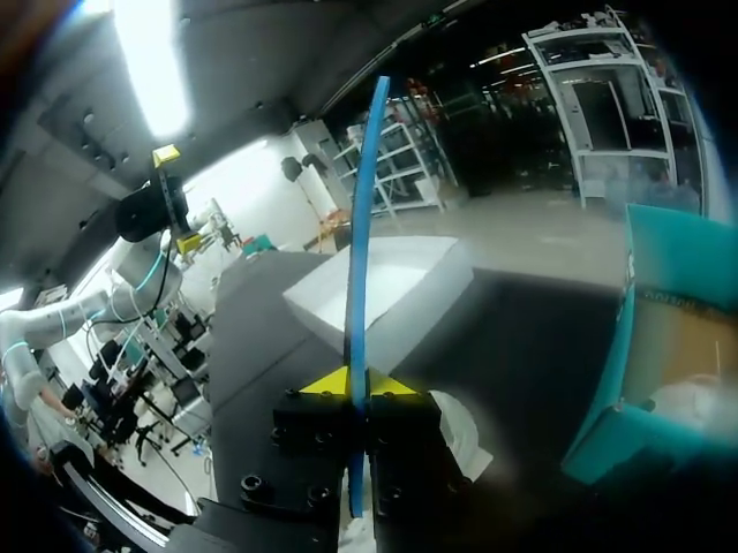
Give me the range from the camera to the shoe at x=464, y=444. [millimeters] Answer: Roughly 156 mm.
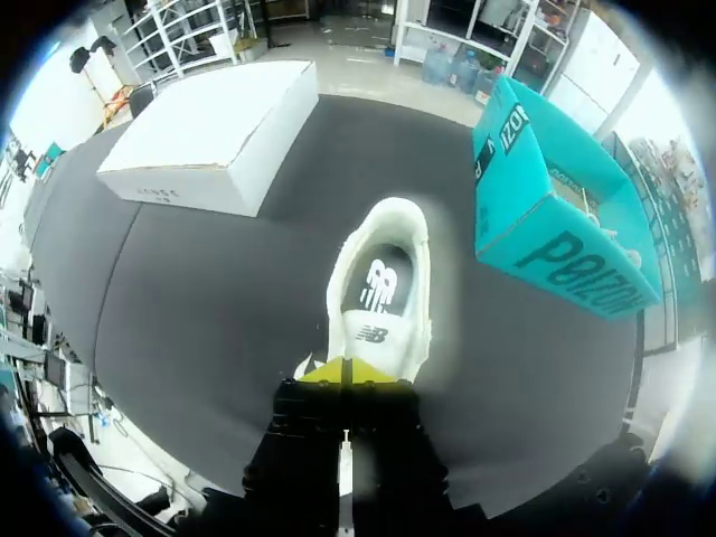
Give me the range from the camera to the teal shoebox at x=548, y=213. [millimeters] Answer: Roughly 156 mm.
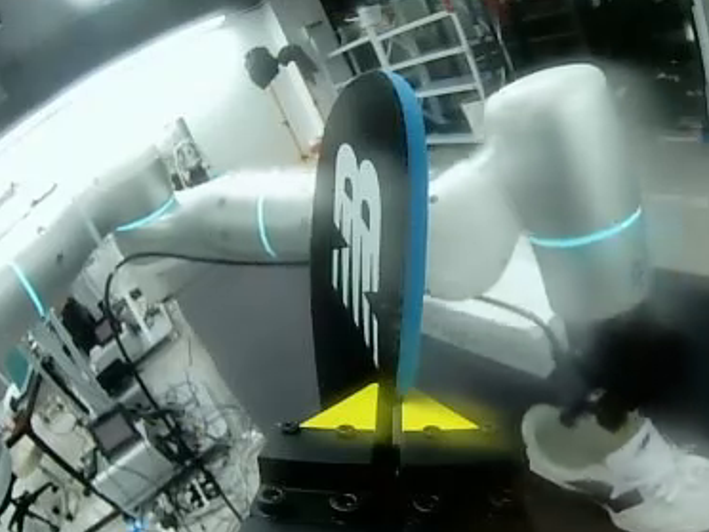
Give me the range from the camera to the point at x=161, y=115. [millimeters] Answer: Roughly 3912 mm.
